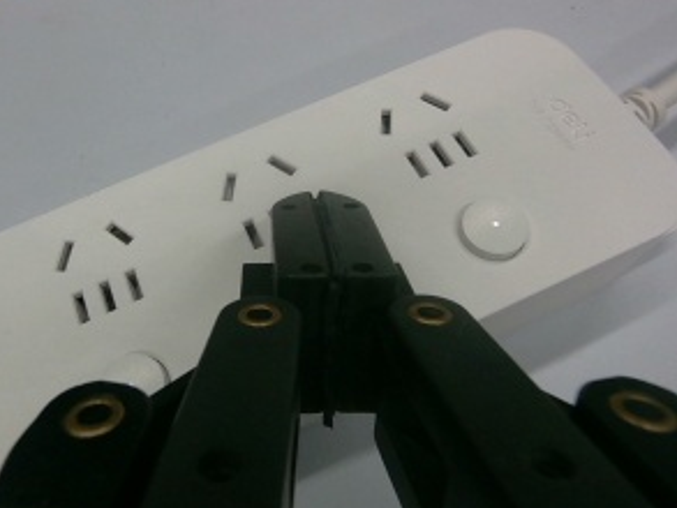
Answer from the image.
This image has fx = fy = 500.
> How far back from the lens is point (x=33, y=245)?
11.1 cm.
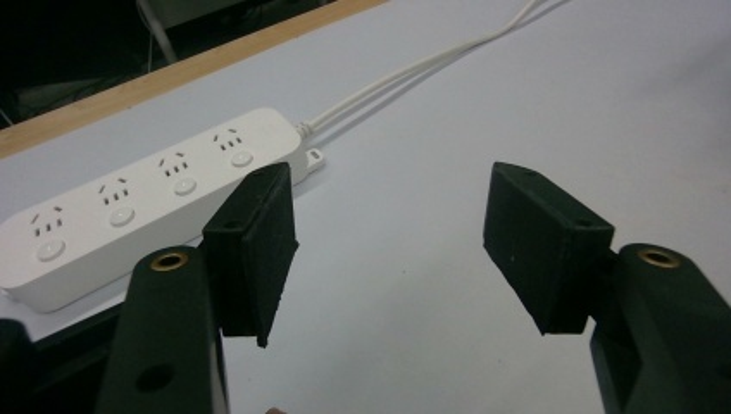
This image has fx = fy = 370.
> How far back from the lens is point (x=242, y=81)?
39.0 cm.
